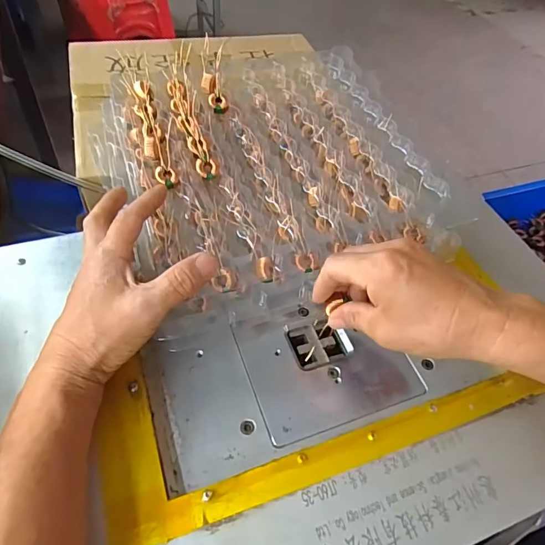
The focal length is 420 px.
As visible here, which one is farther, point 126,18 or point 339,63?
point 126,18

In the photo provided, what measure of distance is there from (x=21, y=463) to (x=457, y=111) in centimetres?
231.8

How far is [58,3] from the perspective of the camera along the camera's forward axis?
1.961 m

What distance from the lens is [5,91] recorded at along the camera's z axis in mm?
1195

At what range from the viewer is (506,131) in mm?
1907

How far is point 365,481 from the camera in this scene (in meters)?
0.293

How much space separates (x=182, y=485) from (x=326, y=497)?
0.327 feet

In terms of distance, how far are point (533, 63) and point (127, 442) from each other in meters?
2.690

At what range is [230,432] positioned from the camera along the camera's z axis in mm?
321

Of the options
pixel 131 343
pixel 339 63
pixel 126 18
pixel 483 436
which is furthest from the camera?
pixel 126 18

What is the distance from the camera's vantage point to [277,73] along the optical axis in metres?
0.491

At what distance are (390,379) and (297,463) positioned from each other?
0.115 m

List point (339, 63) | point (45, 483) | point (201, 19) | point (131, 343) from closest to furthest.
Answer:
point (45, 483), point (131, 343), point (339, 63), point (201, 19)

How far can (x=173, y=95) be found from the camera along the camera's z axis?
44.1 cm

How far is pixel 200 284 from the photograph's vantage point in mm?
304

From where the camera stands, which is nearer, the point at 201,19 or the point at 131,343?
the point at 131,343

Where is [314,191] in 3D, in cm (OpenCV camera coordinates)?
(4.1, -7.8, 40.7)

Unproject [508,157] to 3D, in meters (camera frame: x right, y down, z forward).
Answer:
(0.994, -0.486, 1.774)

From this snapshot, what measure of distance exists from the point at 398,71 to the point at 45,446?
267.0 cm

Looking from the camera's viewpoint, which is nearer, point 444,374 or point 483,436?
point 483,436

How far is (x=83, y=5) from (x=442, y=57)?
6.509ft

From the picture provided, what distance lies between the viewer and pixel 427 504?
0.286 metres

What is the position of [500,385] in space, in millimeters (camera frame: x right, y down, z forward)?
(187, 92, 345)
